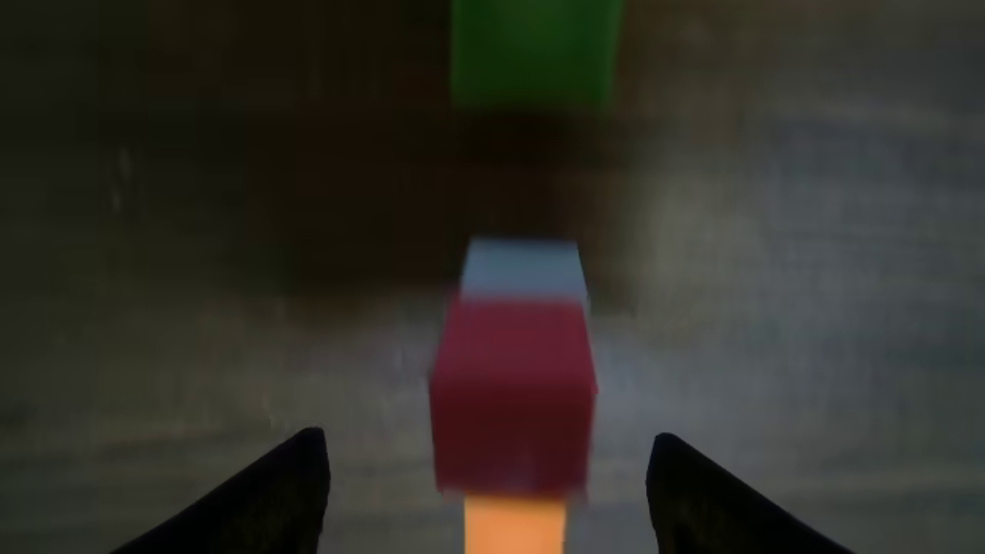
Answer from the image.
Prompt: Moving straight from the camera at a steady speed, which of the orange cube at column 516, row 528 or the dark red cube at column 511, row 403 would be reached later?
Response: The orange cube.

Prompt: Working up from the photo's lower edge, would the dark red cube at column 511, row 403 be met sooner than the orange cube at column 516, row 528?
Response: No.

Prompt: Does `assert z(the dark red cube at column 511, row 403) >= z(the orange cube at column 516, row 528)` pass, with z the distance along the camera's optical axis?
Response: No.

